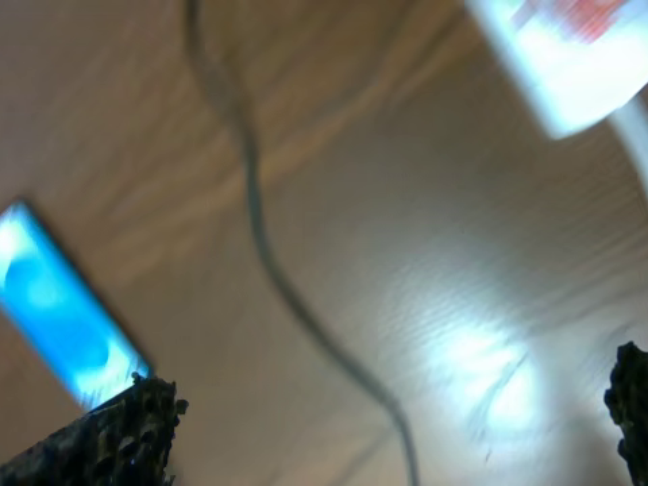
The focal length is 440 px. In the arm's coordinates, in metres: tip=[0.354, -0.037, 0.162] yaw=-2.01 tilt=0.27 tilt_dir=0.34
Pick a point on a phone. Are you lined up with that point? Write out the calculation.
Phone: at (19, 265)
Going straight down, the gripper lands at: (431, 231)
Error right in the image: about -0.305 m
Error up in the image: about -0.040 m
Image right, in the arm's axes = (cos(yaw), sin(yaw)) = (cos(-2.01), sin(-2.01)) = (-0.425, -0.905)
Image up, in the arm's axes = (-sin(yaw), cos(yaw)) = (0.905, -0.425)
Move = error right * image right + error up * image up = -0.305 * (-0.425, -0.905) + (-0.040) * (0.905, -0.425) = (0.093, 0.293) m
Goal = tip + move = (0.354, -0.037) + (0.093, 0.293) = (0.447, 0.256) m
Distance to move = sqrt(0.093^2 + 0.293^2) = 0.307 m
Lined up (within 0.02 m)? 0.307 >= 0.02, so no
